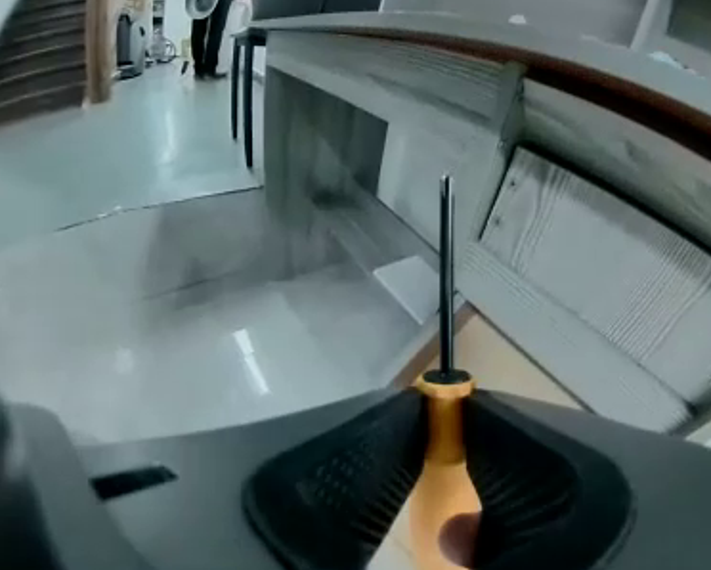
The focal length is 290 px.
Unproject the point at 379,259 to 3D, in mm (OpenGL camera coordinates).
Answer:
(54, 60, -682)

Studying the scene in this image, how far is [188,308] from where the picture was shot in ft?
2.939

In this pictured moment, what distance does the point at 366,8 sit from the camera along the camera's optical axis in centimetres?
64.6

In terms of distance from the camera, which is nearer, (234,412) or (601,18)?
(601,18)

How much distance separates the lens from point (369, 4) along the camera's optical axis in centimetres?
63.7

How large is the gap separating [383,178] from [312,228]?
0.276 m

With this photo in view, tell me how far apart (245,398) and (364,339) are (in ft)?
1.150

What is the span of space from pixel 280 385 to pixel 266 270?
398mm

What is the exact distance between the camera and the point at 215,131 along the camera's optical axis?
118.1cm

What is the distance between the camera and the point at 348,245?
2.347ft

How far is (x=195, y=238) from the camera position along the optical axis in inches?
33.76

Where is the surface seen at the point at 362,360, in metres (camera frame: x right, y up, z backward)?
(0.014, -0.210, -0.817)

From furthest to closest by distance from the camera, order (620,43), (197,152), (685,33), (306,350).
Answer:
(197,152)
(306,350)
(620,43)
(685,33)

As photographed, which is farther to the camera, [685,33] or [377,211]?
[377,211]

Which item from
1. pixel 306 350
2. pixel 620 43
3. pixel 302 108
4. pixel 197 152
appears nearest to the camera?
pixel 620 43

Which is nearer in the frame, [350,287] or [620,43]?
[620,43]

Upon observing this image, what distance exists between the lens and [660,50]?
18.5cm

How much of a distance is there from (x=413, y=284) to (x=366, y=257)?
14.0 centimetres

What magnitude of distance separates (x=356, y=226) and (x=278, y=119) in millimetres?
340

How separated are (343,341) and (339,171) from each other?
1.616 ft

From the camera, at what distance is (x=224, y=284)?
3.183 feet

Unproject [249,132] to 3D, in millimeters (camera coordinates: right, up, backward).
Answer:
(-371, 478, -897)

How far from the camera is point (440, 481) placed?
10.5cm
